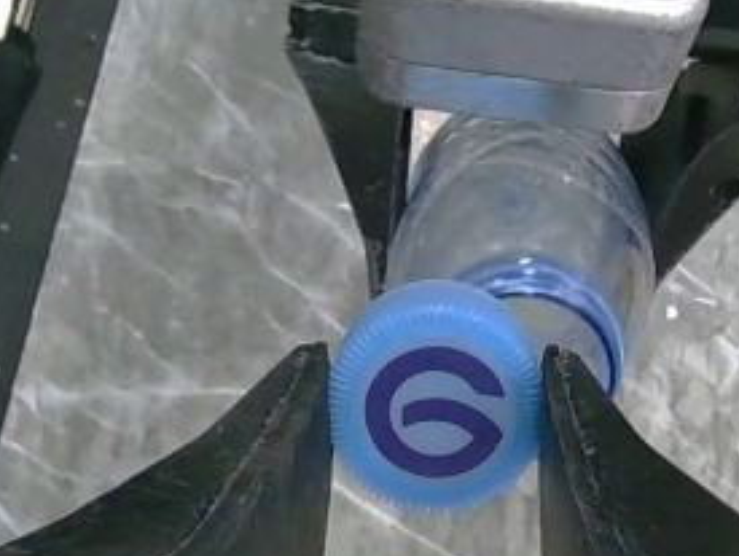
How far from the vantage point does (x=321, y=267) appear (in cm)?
43.1

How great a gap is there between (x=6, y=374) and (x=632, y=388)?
10.03 inches

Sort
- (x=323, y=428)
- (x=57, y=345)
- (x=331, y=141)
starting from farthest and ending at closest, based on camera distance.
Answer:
(x=57, y=345), (x=331, y=141), (x=323, y=428)

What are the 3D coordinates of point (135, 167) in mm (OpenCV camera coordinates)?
(-90, -43, 421)

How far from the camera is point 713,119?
194mm

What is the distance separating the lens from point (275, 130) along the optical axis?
0.428 m

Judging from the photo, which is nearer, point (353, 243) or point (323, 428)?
point (323, 428)

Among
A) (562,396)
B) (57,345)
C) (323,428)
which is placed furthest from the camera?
(57,345)

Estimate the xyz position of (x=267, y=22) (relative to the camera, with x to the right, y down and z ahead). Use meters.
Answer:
(-0.040, -0.103, 0.427)

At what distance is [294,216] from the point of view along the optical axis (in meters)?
0.430

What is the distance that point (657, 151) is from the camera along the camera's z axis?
22.1cm

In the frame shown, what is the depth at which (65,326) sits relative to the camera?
0.418 m

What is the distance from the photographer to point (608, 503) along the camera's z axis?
89 mm

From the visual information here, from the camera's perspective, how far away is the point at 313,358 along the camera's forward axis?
0.141m

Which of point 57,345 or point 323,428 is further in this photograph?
point 57,345

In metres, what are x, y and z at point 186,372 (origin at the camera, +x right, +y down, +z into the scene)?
(-0.071, 0.037, 0.425)

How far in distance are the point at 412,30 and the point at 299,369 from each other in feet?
0.145

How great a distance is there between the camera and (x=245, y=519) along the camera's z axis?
0.317ft

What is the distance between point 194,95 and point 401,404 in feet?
0.990

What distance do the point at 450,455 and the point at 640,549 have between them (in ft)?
0.233

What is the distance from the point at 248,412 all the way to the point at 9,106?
0.334m

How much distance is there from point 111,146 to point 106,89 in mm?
22

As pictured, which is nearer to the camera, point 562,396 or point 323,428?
point 562,396
